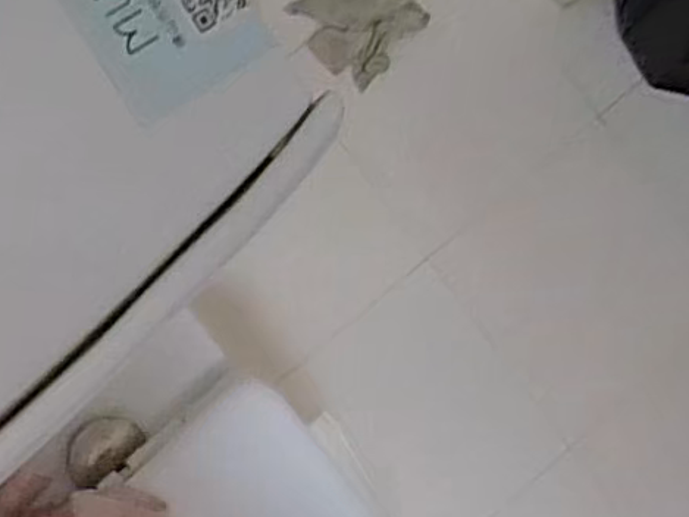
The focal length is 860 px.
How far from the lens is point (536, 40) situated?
118.1cm

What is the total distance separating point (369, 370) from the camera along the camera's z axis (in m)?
1.119

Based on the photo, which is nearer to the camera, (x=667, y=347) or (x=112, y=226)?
(x=112, y=226)

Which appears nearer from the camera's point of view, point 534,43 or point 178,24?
point 178,24

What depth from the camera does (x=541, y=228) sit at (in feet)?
3.573

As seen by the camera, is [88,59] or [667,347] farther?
[667,347]

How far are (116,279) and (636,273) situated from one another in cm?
101.7

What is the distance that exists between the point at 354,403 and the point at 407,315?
0.131m

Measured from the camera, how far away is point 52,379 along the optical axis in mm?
209

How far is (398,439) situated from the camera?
3.685 ft

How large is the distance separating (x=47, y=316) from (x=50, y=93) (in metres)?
0.057

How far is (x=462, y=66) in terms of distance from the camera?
121.1 centimetres

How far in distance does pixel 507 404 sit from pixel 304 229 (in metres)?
0.331

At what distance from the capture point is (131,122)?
0.219 metres

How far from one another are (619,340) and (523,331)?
121 mm

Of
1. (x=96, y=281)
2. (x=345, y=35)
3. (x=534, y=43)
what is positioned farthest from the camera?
(x=534, y=43)

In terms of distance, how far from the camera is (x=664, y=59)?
3.926 ft

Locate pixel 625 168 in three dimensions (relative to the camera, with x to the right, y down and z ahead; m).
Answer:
(0.330, -0.108, 1.187)

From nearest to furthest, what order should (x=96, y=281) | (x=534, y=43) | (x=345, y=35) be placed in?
(x=96, y=281) → (x=345, y=35) → (x=534, y=43)

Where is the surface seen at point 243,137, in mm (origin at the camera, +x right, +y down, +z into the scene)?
(-28, -32, 232)

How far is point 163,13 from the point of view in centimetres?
22.5

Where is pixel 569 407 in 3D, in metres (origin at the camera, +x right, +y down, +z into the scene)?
(0.264, 0.188, 1.148)

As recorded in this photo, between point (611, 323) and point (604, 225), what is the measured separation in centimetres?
12.1
